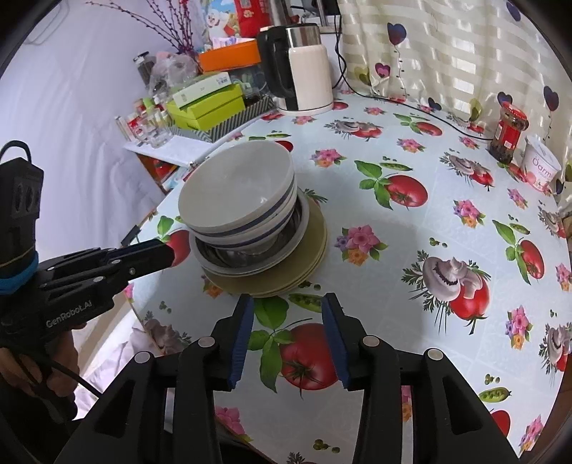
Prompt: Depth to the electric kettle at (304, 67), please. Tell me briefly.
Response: Maybe 0.363 m.

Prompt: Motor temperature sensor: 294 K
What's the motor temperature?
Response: 294 K

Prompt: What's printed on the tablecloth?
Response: tomatoes, flowers, leaves and garlic

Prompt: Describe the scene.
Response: A table with a printed cloth has a tilted stack of bowls on it, with a kettle, a jar and a white cup towards the far side. Black gripper fingers reach in from the bottom, and part of another black robotic arm or gripper is on the left with a hand near it. Behind the table are a patterned curtain and a small side surface with colourful boxes and bottles.

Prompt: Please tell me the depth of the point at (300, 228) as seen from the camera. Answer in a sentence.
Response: That's 0.199 m.

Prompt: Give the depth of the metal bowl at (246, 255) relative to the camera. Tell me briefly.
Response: 0.198 m, roughly.

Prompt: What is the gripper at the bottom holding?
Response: nothing

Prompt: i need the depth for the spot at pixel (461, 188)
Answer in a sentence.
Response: It's roughly 0.259 m from the lens.

